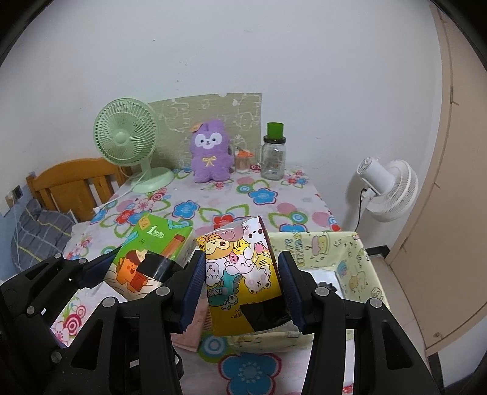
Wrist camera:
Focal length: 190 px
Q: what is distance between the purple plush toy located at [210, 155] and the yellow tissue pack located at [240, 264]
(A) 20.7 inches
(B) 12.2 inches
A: (A)
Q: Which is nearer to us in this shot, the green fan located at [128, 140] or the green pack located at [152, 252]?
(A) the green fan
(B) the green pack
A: (B)
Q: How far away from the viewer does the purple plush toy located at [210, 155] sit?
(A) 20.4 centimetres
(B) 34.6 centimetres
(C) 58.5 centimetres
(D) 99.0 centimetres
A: (C)
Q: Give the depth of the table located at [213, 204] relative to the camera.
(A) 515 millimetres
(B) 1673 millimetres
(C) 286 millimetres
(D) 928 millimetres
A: (A)
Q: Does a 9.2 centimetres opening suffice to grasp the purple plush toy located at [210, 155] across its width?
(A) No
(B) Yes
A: (A)
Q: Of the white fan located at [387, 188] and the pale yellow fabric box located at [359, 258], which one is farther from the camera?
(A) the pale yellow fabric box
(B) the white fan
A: (B)
